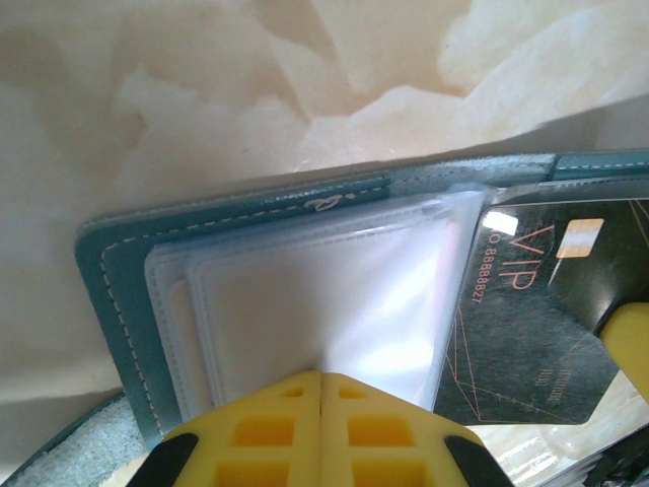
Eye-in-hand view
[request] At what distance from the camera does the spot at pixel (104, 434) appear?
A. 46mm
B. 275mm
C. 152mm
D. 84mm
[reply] D.
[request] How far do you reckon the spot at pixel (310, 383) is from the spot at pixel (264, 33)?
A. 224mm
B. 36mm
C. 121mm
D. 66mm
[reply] D.
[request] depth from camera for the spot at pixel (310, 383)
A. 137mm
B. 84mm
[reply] B.
